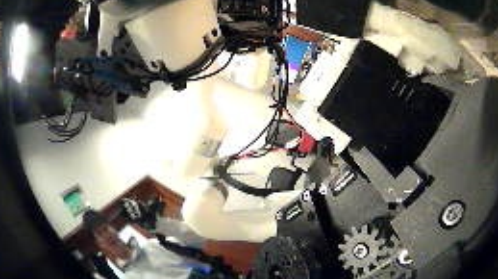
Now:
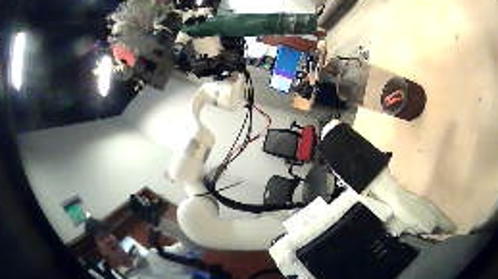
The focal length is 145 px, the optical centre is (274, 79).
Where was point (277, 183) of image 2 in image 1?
[279, 174]
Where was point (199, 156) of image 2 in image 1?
[207, 144]
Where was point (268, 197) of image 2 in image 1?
[270, 188]
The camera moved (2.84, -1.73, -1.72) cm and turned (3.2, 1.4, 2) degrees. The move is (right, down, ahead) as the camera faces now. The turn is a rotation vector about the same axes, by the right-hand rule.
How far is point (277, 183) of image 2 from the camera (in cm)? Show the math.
Match in image 1: (279, 174)
Lens distortion: too large to triangulate
Depth by eye ≈ 138.8 cm
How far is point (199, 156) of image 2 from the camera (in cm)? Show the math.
Match in image 1: (207, 144)
Lens distortion: too large to triangulate
Depth by eye ≈ 31.8 cm
